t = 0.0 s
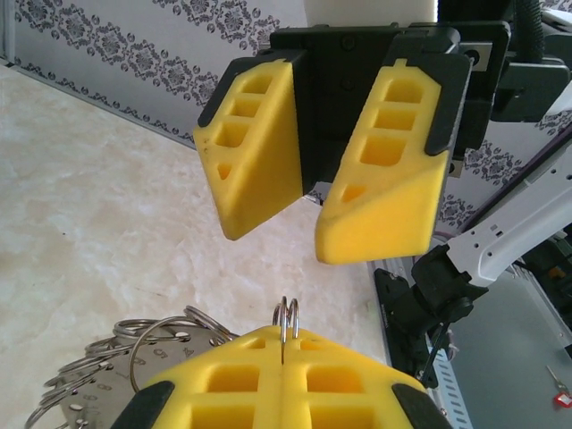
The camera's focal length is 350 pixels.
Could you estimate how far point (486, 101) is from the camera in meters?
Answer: 0.130 metres
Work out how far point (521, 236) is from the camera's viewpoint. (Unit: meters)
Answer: 0.416 metres
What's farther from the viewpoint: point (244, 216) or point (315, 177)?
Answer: Point (315, 177)
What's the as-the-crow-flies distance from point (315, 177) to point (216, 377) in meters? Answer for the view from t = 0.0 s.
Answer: 0.115 metres
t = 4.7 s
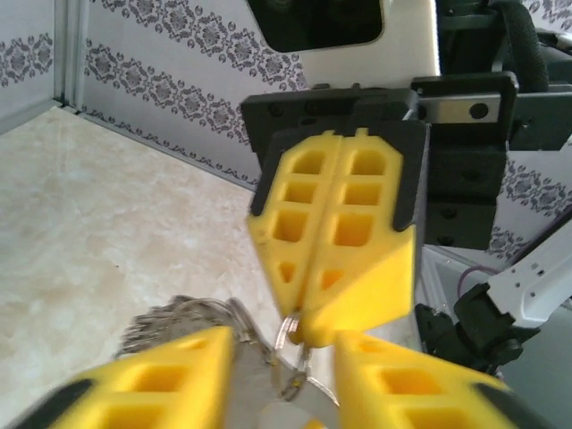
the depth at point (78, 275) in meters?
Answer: 0.406 metres
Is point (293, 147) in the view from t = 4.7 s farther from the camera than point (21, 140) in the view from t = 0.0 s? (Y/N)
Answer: N
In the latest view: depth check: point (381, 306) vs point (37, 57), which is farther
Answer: Point (37, 57)
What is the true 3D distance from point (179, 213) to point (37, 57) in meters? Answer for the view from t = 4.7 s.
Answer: 0.375 metres
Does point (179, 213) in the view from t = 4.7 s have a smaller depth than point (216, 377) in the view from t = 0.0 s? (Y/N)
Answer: N
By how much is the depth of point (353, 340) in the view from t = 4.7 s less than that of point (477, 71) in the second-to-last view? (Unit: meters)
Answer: 0.046 metres
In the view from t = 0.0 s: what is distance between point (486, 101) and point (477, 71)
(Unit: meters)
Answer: 0.011 metres
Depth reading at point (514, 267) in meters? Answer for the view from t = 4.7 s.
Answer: 0.446 metres
